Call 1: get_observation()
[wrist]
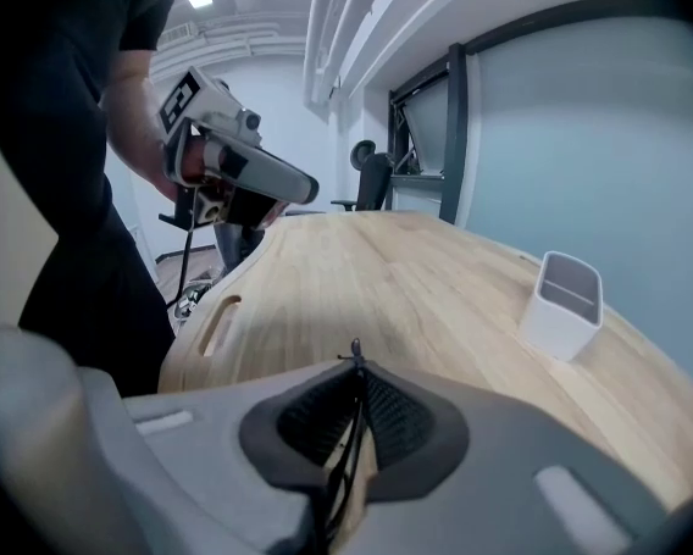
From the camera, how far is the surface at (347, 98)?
180.5 centimetres
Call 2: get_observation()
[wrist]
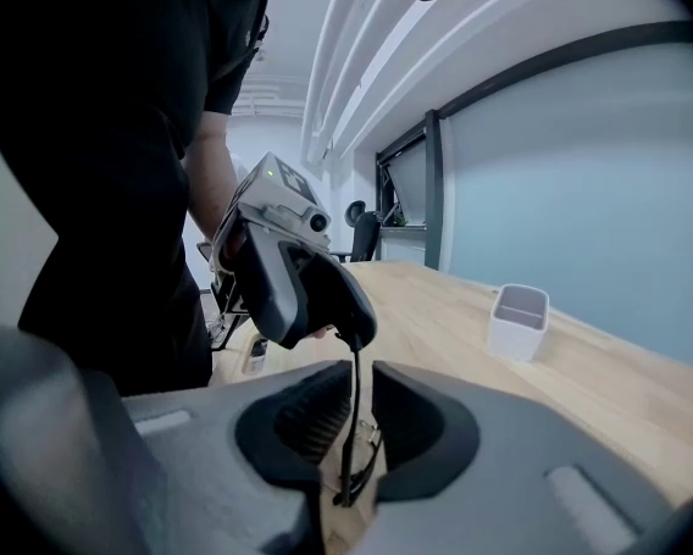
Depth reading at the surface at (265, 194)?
14.4 centimetres
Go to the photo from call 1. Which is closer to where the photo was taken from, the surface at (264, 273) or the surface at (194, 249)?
The surface at (264, 273)
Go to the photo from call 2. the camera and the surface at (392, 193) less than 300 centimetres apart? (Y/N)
Y
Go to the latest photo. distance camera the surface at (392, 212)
205.4 centimetres
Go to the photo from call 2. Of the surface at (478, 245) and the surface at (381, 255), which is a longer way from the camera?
The surface at (381, 255)
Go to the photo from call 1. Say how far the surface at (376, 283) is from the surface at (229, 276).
28.8 centimetres
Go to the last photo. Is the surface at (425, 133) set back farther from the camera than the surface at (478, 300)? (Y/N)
Y
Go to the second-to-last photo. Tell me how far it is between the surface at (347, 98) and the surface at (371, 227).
246.0 centimetres
